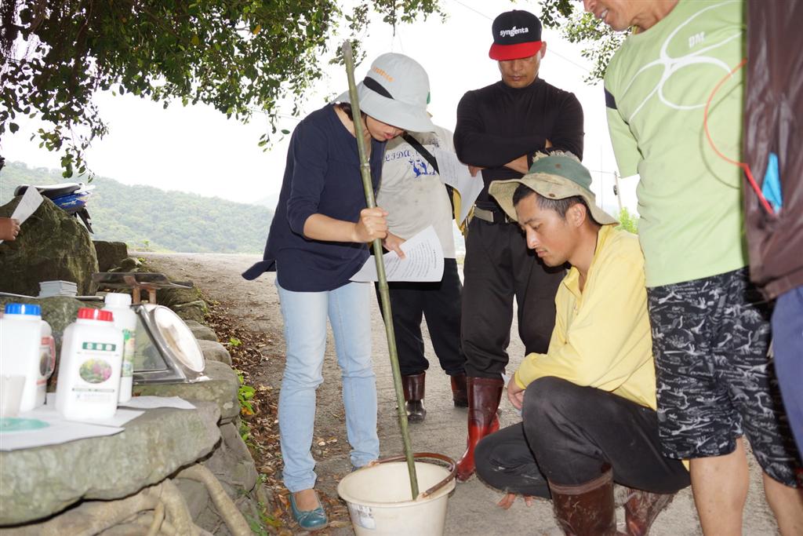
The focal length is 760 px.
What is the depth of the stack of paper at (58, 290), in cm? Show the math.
Endpoints: (39, 289), (77, 288)
Real size ≈ 14.9 cm
Apparent size = √((77 - 39)² + (289 - 288)²) = 38 px
Distance from the camera = focal length × real size / apparent size = 760 × 14.9 / 38 = 298.0 cm
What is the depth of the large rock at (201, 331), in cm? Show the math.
Endpoints: (183, 321), (217, 338)
Real size ≈ 25.6 cm
Apparent size = √((217 - 183)² + (338 - 321)²) = 38 px
Distance from the camera = focal length × real size / apparent size = 760 × 25.6 / 38 = 512.0 cm
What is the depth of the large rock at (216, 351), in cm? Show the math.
Endpoints: (198, 340), (231, 365)
Real size ≈ 22.8 cm
Apparent size = √((231 - 198)² + (365 - 340)²) = 41 px
Distance from the camera = focal length × real size / apparent size = 760 × 22.8 / 41 = 422.6 cm
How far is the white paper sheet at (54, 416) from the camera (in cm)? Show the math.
Endpoints: (24, 412), (134, 419)
Real size ≈ 29.9 cm
Apparent size = √((134 - 24)² + (419 - 412)²) = 110 px
Distance from the camera = focal length × real size / apparent size = 760 × 29.9 / 110 = 206.6 cm
